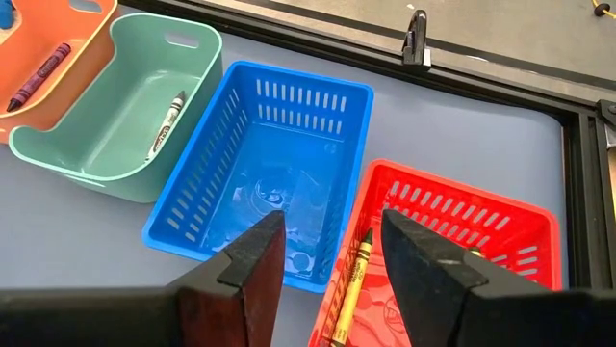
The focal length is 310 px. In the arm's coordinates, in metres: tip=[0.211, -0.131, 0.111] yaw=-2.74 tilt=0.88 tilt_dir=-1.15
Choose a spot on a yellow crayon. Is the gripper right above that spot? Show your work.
Yellow crayon: pixel (345, 317)
Where the gripper would land: (330, 269)
Offset right in the picture ≈ 0.010 m
Offset up in the picture ≈ -0.020 m
Picture right, in the arm's axes = (cos(yaw), sin(yaw)) = (cos(-2.74), sin(-2.74)) = (-0.920, -0.391)
Picture up, in the arm's axes = (-sin(yaw), cos(yaw)) = (0.391, -0.920)
Move = offset right × picture right + offset up × picture up = 0.010 × (-0.920, -0.391) + (-0.020) × (0.391, -0.920) = (-0.017, 0.014) m
Goal = tip + move = (0.211, -0.131) + (-0.017, 0.014) = (0.194, -0.117) m
Distance to move = √((-0.017)² + 0.014²) = 0.022 m
Lined up (within 0.02 m)? 0.022 ≥ 0.02, so no
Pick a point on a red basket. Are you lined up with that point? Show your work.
Red basket: pixel (482, 220)
Where the gripper would land: (330, 269)
Offset right in the picture ≈ 0.101 m
Offset up in the picture ≈ 0.035 m
Picture right, in the arm's axes = (cos(yaw), sin(yaw)) = (cos(-2.74), sin(-2.74)) = (-0.920, -0.391)
Picture up, in the arm's axes = (-sin(yaw), cos(yaw)) = (0.391, -0.920)
Move = offset right × picture right + offset up × picture up = 0.101 × (-0.920, -0.391) + 0.035 × (0.391, -0.920) = (-0.079, -0.072) m
Goal = tip + move = (0.211, -0.131) + (-0.079, -0.072) = (0.132, -0.203) m
Distance to move = √((-0.079)² + (-0.072)²) = 0.107 m
Lined up (within 0.02 m)? 0.107 ≥ 0.02, so no
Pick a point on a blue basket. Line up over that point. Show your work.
Blue basket: pixel (270, 159)
Where the gripper would land: (330, 269)
Offset right in the picture ≈ -0.044 m
Offset up in the picture ≈ 0.103 m
Picture right, in the arm's axes = (cos(yaw), sin(yaw)) = (cos(-2.74), sin(-2.74)) = (-0.920, -0.391)
Picture up, in the arm's axes = (-sin(yaw), cos(yaw)) = (0.391, -0.920)
Move = offset right × picture right + offset up × picture up = -0.044 × (-0.920, -0.391) + 0.103 × (0.391, -0.920) = (0.081, -0.078) m
Goal = tip + move = (0.211, -0.131) + (0.081, -0.078) = (0.292, -0.209) m
Distance to move = √(0.081² + (-0.078)²) = 0.112 m
Lined up before the move (within 0.02 m)? 0.112 ≥ 0.02, so no
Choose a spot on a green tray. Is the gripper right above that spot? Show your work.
Green tray: pixel (92, 148)
Where the gripper would land: (330, 269)
Offset right in the picture ≈ -0.191 m
Offset up in the picture ≈ 0.106 m
Picture right, in the arm's axes = (cos(yaw), sin(yaw)) = (cos(-2.74), sin(-2.74)) = (-0.920, -0.391)
Picture up, in the arm's axes = (-sin(yaw), cos(yaw)) = (0.391, -0.920)
Move = offset right × picture right + offset up × picture up = -0.191 × (-0.920, -0.391) + 0.106 × (0.391, -0.920) = (0.217, -0.023) m
Goal = tip + move = (0.211, -0.131) + (0.217, -0.023) = (0.428, -0.154) m
Distance to move = √(0.217² + (-0.023)²) = 0.218 m
Lined up (within 0.02 m)? 0.218 ≥ 0.02, so no
